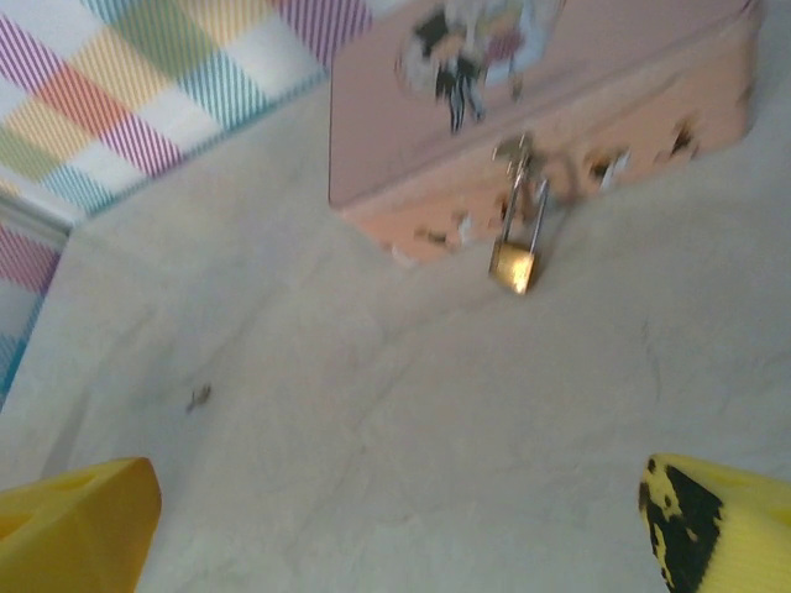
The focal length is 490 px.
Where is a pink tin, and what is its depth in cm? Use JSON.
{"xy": [624, 89], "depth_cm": 23.9}
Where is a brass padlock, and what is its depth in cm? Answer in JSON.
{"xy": [512, 266], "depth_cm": 30.2}
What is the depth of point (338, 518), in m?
0.317
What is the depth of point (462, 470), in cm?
28.5
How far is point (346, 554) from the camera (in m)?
0.303
